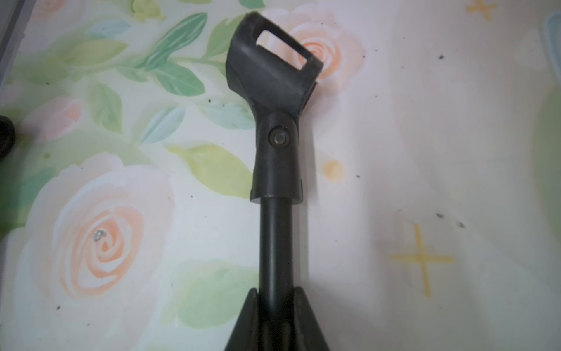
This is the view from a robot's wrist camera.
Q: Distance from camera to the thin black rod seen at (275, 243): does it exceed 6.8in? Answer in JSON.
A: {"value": false}
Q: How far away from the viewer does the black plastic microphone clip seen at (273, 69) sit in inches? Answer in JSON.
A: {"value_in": 4.1}
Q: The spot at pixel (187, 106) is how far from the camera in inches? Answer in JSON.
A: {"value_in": 5.3}
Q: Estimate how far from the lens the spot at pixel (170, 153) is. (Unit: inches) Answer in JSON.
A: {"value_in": 4.9}
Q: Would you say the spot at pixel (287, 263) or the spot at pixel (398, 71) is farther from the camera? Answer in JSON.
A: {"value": "spot at pixel (398, 71)"}
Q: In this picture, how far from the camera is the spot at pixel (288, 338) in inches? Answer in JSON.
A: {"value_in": 3.2}
